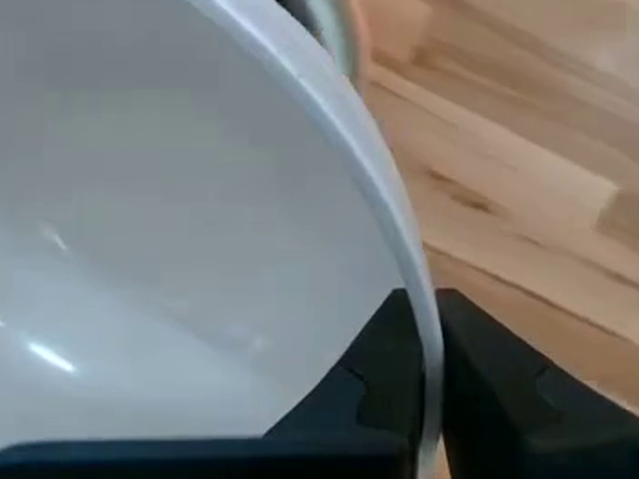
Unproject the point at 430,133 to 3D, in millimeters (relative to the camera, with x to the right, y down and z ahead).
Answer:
(69, -65, 360)

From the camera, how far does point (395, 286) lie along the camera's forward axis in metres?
0.113

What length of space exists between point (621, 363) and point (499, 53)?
0.730ft

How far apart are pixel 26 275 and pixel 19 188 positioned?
0.075 feet

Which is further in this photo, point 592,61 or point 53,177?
point 592,61

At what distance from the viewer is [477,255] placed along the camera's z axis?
38.6 cm

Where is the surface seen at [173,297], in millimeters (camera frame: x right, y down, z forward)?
(-36, 14, 152)

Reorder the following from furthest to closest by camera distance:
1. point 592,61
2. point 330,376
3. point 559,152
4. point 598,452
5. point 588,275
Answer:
point 588,275 → point 559,152 → point 592,61 → point 330,376 → point 598,452

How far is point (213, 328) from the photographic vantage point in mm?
151

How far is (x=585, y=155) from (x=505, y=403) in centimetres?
31.1

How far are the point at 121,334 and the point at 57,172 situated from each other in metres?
0.043

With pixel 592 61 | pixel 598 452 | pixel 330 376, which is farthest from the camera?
pixel 592 61

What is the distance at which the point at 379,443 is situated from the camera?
0.036 m

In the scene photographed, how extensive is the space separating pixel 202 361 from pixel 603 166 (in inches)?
10.92

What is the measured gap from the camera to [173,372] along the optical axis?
0.506 feet

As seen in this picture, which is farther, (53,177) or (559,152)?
(559,152)

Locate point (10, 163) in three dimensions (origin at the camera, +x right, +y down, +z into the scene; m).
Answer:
(-0.072, -0.018, 0.145)

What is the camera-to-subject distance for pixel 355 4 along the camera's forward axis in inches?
13.45

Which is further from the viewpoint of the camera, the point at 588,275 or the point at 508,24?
the point at 588,275

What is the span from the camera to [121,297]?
0.156 meters

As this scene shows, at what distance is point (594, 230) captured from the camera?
0.353m

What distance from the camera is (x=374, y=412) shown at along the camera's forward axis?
64 millimetres

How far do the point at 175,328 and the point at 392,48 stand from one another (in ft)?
0.815
